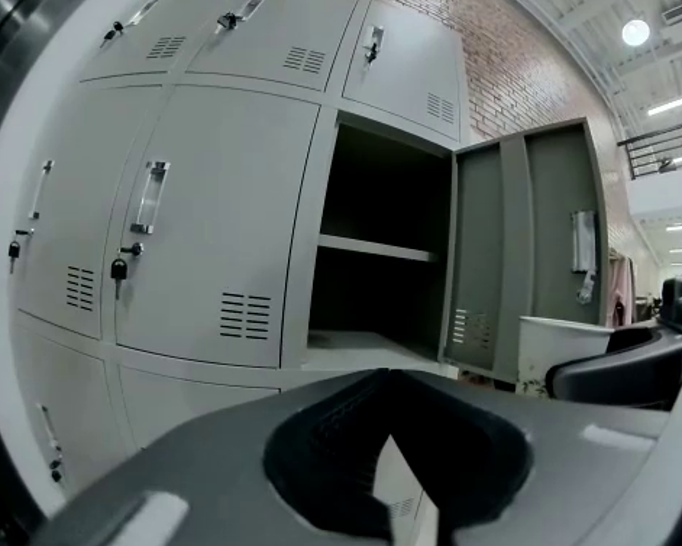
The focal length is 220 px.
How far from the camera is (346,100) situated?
0.316m

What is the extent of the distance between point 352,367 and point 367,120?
415 millimetres

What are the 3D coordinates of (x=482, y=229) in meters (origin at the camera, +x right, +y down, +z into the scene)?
(0.242, -0.074, 0.321)

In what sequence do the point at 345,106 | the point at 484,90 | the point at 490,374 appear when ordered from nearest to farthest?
the point at 490,374 < the point at 345,106 < the point at 484,90

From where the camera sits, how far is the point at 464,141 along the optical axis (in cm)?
36.7

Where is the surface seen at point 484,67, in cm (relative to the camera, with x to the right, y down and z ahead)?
(87.4, -136.1, 88.3)

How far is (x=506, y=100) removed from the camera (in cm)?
91.7

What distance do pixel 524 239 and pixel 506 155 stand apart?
6.04 inches

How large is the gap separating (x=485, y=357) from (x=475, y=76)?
155.5 cm

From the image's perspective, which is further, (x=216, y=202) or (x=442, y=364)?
(x=442, y=364)

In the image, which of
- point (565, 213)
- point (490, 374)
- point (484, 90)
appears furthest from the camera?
point (484, 90)

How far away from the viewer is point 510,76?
0.939 meters

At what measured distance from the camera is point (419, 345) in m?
0.463

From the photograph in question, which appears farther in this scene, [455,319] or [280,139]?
[455,319]

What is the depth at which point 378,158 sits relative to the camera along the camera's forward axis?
445mm

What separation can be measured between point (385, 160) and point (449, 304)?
34.0cm

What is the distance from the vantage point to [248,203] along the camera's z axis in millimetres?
293

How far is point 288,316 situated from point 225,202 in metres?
0.181

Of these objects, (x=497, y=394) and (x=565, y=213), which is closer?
(x=497, y=394)

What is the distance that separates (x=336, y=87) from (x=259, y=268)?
32.8 cm

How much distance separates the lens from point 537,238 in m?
0.244

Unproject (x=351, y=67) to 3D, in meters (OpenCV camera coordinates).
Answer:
(0.002, -0.382, 0.314)

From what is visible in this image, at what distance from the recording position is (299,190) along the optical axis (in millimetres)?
307
